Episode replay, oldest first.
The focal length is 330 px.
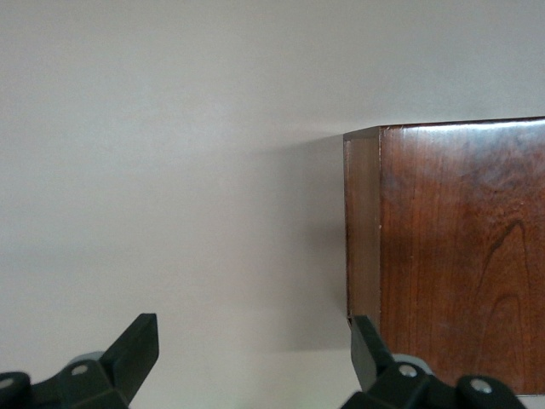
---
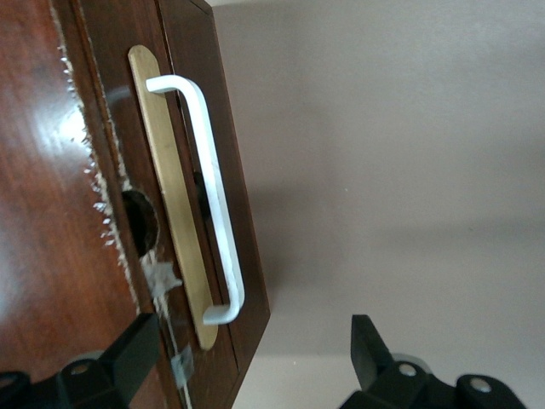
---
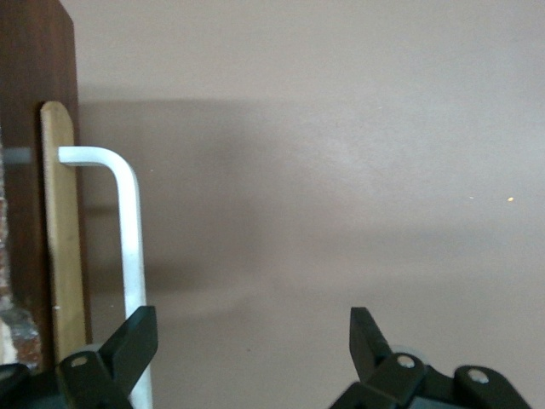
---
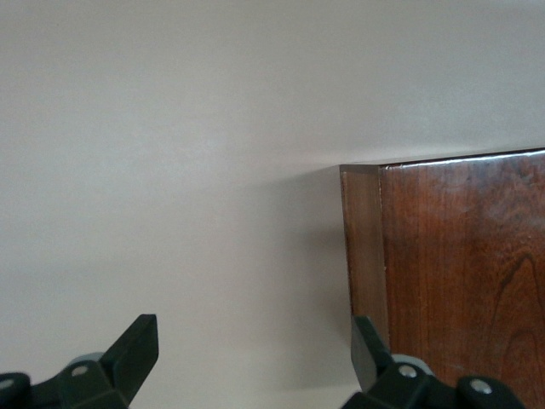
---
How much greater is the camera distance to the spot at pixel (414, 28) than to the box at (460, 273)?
16.8 centimeters

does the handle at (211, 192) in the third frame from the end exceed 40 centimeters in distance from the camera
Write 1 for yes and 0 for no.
0

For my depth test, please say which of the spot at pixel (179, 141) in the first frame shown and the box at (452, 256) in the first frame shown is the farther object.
the spot at pixel (179, 141) in the first frame shown

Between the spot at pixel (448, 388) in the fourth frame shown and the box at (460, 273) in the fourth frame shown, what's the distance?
30.6 centimeters

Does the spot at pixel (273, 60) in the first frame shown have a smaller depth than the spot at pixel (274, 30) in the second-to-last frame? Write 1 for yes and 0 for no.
0

